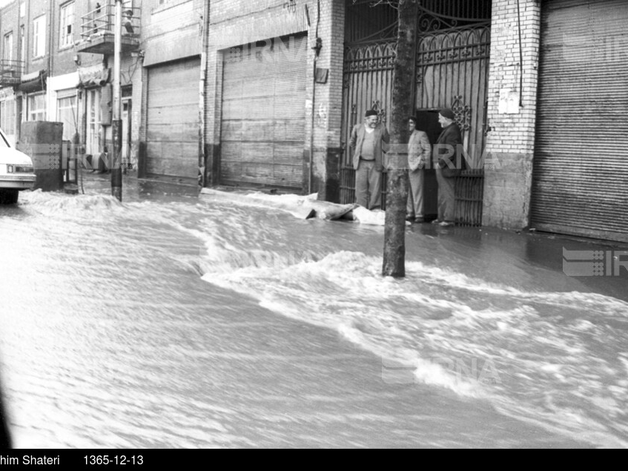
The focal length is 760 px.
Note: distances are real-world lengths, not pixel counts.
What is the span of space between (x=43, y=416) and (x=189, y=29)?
19711 mm

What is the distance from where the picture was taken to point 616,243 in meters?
10.9

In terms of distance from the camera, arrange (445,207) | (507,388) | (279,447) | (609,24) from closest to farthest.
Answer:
(279,447) < (507,388) < (609,24) < (445,207)

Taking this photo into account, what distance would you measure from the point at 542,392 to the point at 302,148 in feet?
43.9

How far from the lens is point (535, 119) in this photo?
39.2 ft

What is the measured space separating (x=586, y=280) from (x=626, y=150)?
11.1 feet

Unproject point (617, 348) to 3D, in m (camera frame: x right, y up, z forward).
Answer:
(2.19, -0.81, 5.51)

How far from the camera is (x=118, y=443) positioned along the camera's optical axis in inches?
134

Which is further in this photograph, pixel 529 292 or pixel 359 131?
pixel 359 131

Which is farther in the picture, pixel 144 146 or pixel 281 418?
pixel 144 146

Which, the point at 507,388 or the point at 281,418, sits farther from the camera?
the point at 507,388

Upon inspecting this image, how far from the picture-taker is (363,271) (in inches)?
319

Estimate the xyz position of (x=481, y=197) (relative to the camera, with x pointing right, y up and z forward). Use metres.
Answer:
(2.84, 0.64, 12.95)

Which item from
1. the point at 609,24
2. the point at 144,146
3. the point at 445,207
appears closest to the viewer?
the point at 609,24

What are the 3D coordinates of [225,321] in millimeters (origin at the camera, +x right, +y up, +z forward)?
(-666, -649, 5767)

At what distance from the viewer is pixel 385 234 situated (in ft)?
25.8

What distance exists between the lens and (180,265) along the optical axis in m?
7.79

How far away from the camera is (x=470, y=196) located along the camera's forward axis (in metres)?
13.1

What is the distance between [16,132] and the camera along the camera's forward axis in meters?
35.6

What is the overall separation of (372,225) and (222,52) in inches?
396

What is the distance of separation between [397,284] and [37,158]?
33.7ft

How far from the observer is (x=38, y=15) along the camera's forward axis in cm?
3403

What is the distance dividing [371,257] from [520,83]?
15.1 feet
